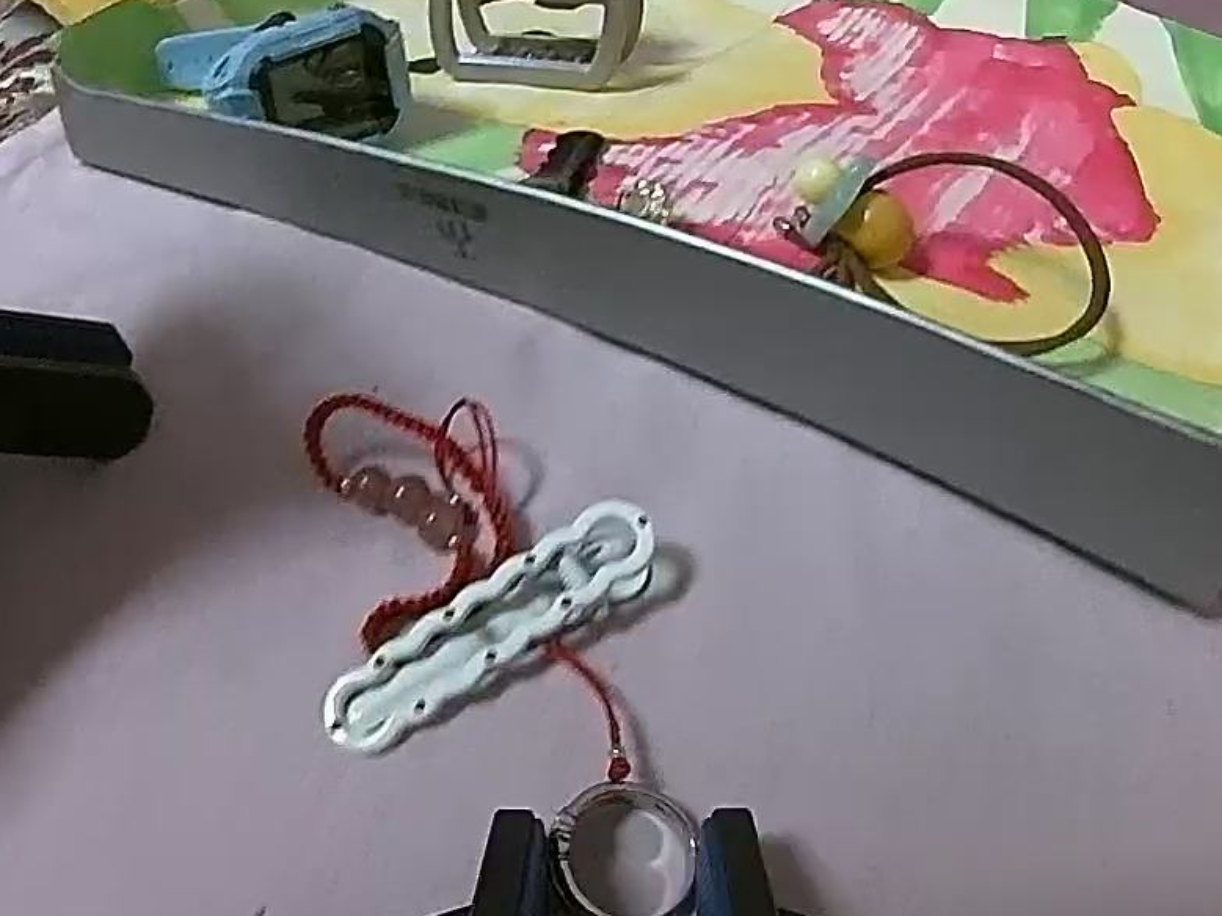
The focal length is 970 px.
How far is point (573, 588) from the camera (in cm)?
14.7
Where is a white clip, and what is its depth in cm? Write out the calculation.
Location: (587, 568)
Opposite edges: (329, 737), (652, 528)
Size in pixels = sqrt((652 - 329)**2 + (737 - 528)**2) = 385 px
Actual size ~ 5.9 cm
Depth = focal length * actual size / size in pixels = 970 * 5.9 / 385 = 14.9 cm
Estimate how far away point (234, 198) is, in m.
0.221
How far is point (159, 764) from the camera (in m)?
0.134
